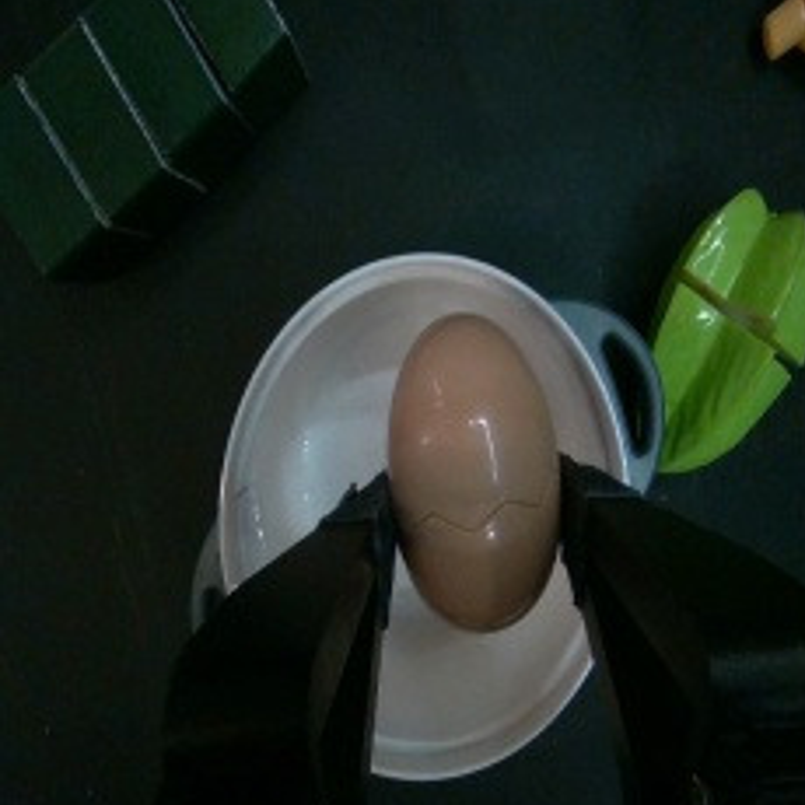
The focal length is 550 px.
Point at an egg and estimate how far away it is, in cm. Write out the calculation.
Position in the image: (474, 467)
Edge pixels: (390, 472), (558, 472)
Span in pixels = 558 - 390 = 168 px
Physical span ~ 3.6 cm
Distance = focal length * physical span / span in pixels = 550 * 3.6 / 168 = 11.8 cm
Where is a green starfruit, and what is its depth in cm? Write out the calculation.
Position in the image: (740, 309)
Edge pixels: (659, 314), (802, 361)
Span in pixels = sqrt((802 - 659)**2 + (361 - 314)**2) = 151 px
Physical span ~ 4.8 cm
Distance = focal length * physical span / span in pixels = 550 * 4.8 / 151 = 17.5 cm
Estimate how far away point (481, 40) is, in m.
0.20
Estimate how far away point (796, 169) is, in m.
0.21
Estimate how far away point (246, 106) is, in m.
0.17
